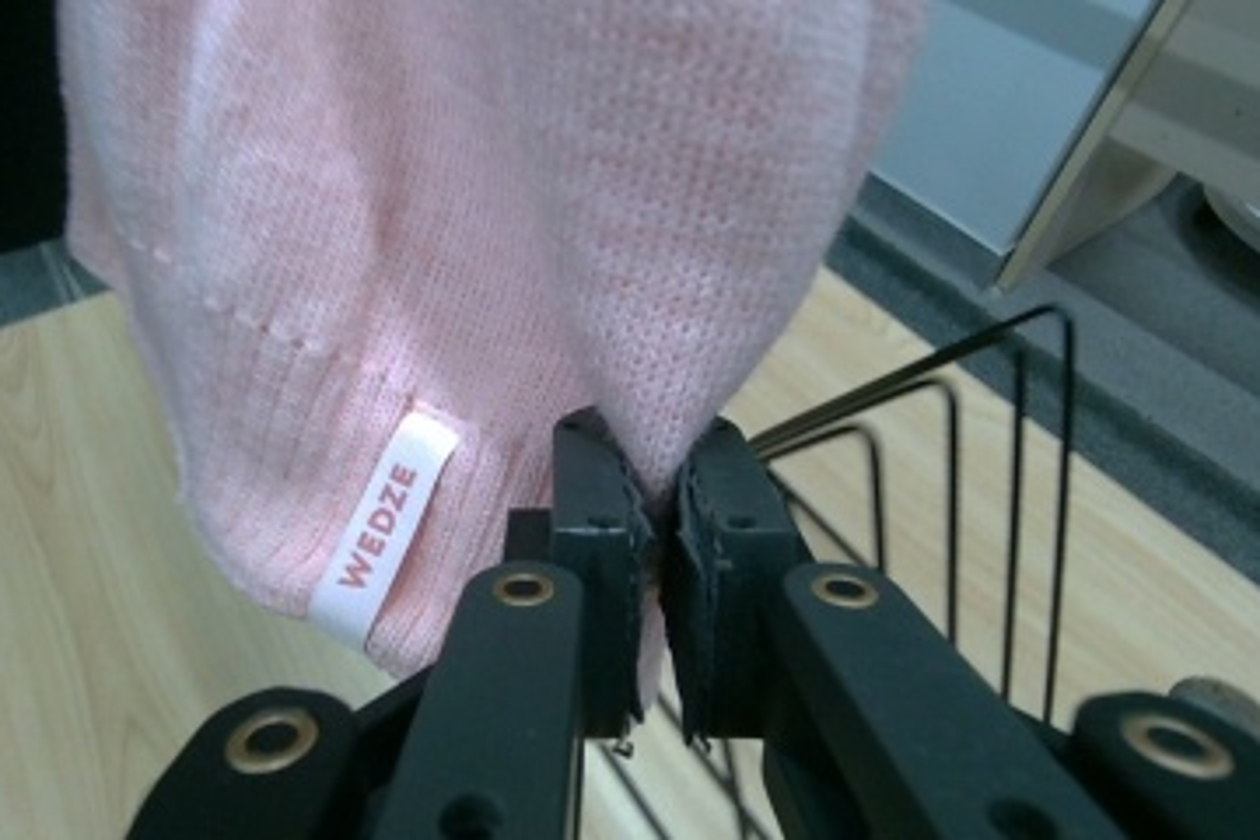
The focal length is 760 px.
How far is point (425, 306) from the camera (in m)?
0.129
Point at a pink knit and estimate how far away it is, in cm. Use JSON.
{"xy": [470, 208], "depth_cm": 11.2}
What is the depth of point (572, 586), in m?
0.073
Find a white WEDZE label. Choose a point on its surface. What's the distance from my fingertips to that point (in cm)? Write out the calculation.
Where the fingertips would meet: pixel (635, 477), depth ≈ 11.2 cm
White WEDZE label: pixel (379, 533), depth ≈ 14.2 cm
Forward = object depth − fingertip depth = 14.2 − 11.2 = 3.0 cm
Right of the fingertips ≈ -4.5 cm
Down from the fingertips ≈ 1.3 cm
Distance = √(forward² + right² + down²) = √(3.0² + (-4.5)² + 1.3²) = 5.6 cm
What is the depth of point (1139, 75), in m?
1.108
